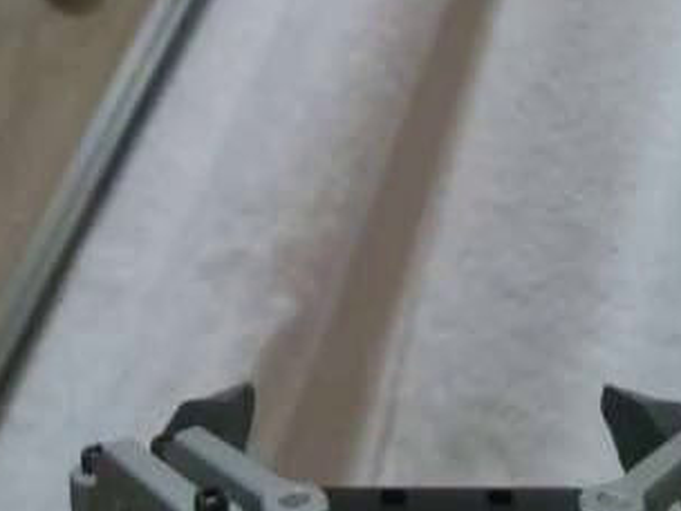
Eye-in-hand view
Tell me the distance from the camera to the hanging white towel seen at x=565, y=63. 33.9 cm
Where along the depth axis is the surface at x=659, y=426, counting from the camera? 15.3 cm
Estimate depth: the surface at x=285, y=451. 27.8 cm
Looking at this photo, would you say the surface at x=518, y=285 is nearer to the camera than the surface at x=675, y=503? No
I'd like the distance from the camera to the surface at x=213, y=160. 36.7 cm
How much distance separates the camera from the surface at x=442, y=59? 32.9 cm
